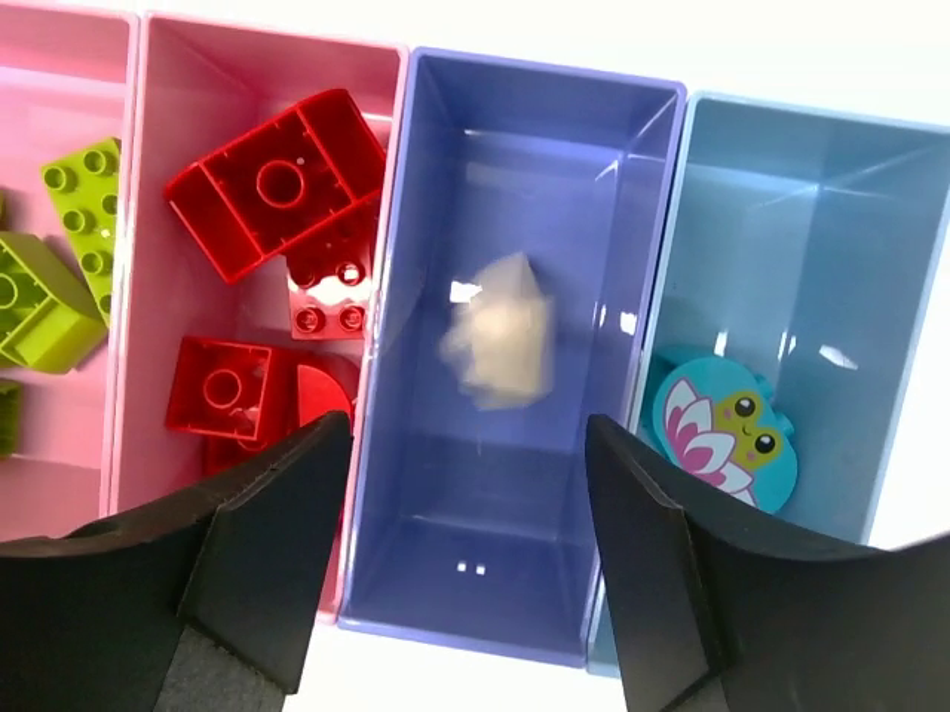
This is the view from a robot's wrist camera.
Which direction, left or right, would you tug the lime green plastic brick at pixel (51, 325) to get it farther from the middle of the image?
Left

If someone said the camera shows the lime green plastic brick at pixel (51, 325) on the gripper's right, would you agree or disagree?
Disagree

